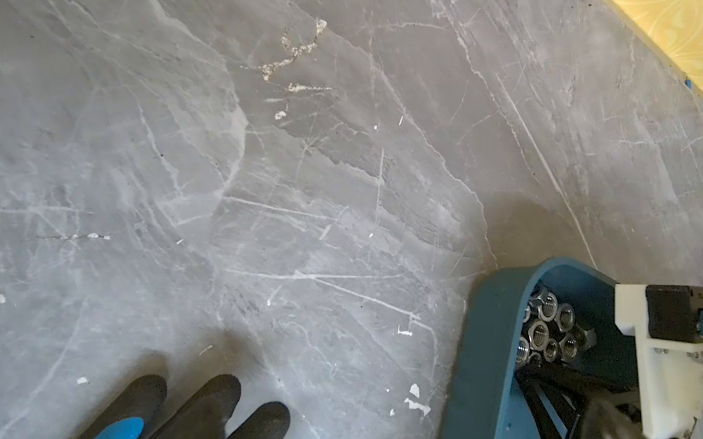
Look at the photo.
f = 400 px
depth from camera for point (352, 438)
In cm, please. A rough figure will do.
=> roughly 27 cm
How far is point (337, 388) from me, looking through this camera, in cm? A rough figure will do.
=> roughly 27 cm
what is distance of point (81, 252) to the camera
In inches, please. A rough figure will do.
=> roughly 9 in
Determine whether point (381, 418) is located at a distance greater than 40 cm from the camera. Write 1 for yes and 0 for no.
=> 0
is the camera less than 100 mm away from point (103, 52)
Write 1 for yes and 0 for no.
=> 0
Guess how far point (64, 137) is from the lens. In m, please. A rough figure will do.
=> roughly 0.22 m
